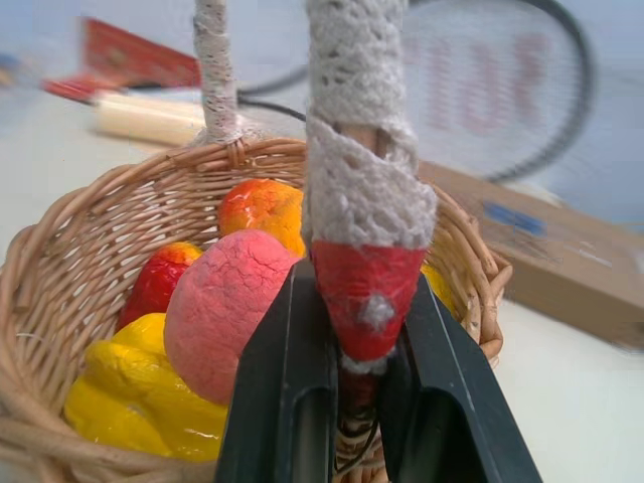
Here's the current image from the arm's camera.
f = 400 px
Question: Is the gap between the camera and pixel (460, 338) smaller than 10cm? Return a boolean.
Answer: True

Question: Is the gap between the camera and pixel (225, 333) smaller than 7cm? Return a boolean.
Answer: False

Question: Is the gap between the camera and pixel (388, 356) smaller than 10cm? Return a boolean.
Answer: True

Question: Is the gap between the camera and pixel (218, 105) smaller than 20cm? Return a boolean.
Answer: False

